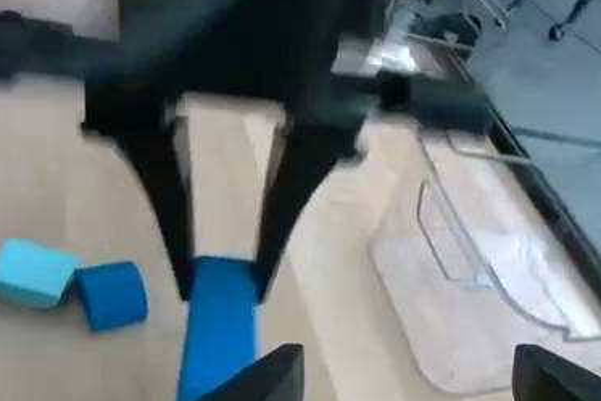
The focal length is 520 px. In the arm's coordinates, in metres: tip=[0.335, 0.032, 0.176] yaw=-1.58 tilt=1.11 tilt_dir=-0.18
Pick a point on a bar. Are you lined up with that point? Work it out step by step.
Bar: pixel (216, 359)
Going straight down, the gripper lands: below the image
Offset right in the image ≈ -0.037 m
Offset up in the image ≈ 0.033 m
Image right, in the arm's axes = (cos(yaw), sin(yaw)) = (cos(-1.58), sin(-1.58)) = (-0.009, -1.000)
Image up, in the arm's axes = (-sin(yaw), cos(yaw)) = (1.000, -0.009)
Move = offset right * image right + offset up * image up = -0.037 * (-0.009, -1.000) + 0.033 * (1.000, -0.009) = (0.033, 0.037) m
New position = tip + move = (0.335, 0.032) + (0.033, 0.037) = (0.368, 0.069) m
Length of the move = sqrt(0.033^2 + 0.037^2) = 0.050 m
Lined up (within 0.02 m)? 0.050 >= 0.02, so no
